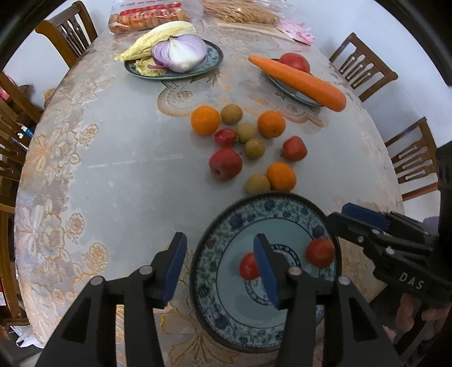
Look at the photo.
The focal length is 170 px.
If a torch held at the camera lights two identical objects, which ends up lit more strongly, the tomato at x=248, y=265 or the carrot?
The tomato.

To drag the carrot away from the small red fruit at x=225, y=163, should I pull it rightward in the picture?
Yes.

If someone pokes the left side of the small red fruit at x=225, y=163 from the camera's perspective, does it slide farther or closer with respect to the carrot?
Closer.

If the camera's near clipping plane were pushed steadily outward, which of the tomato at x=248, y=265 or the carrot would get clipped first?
The tomato.

